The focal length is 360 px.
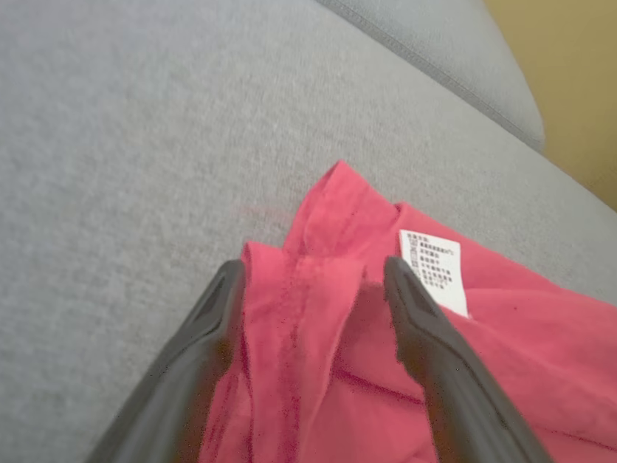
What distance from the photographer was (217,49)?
0.600 ft

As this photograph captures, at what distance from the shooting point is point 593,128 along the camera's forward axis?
0.596 meters

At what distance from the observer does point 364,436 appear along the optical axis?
0.353 ft

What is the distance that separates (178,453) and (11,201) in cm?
8.9

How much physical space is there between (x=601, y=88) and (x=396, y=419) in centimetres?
75.7

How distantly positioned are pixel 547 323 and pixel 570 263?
12.1 cm

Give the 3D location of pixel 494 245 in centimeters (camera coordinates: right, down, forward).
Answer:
(10.9, 0.8, 20.9)

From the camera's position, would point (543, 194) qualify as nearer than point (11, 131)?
No

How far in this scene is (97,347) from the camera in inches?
3.76

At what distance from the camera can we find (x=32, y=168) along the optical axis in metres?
0.109

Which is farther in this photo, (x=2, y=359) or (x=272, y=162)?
(x=272, y=162)

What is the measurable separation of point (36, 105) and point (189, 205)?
0.198 feet

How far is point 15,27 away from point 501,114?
59.0 cm

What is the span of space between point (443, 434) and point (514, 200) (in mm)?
235

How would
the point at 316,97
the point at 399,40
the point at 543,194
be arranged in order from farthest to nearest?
the point at 399,40
the point at 543,194
the point at 316,97

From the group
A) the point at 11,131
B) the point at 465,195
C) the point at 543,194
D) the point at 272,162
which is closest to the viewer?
the point at 11,131

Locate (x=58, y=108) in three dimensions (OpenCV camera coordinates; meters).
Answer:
(-0.086, -0.043, 0.124)

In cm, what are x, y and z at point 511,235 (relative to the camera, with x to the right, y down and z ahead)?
(12.9, 0.3, 22.6)

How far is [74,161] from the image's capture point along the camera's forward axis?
0.116m

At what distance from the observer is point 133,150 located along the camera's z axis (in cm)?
12.9

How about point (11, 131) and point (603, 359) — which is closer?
point (11, 131)

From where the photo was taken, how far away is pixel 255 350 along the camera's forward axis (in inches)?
4.16

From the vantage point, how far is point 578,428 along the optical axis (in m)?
0.144
